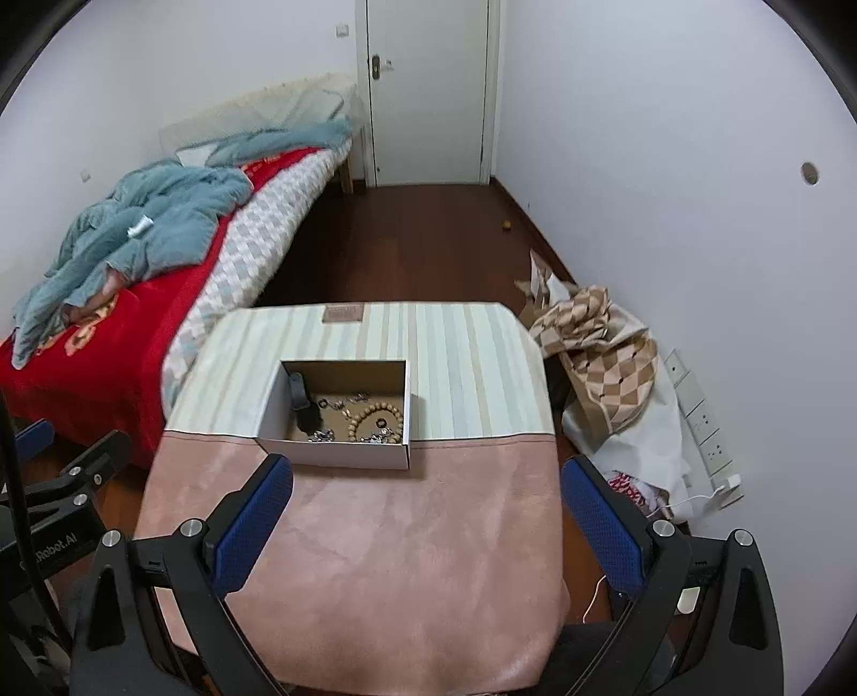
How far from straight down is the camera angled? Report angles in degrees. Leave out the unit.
43
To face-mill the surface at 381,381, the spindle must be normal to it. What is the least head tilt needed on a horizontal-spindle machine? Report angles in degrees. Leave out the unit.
4
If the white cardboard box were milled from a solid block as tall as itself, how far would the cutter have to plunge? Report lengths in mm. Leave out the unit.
69
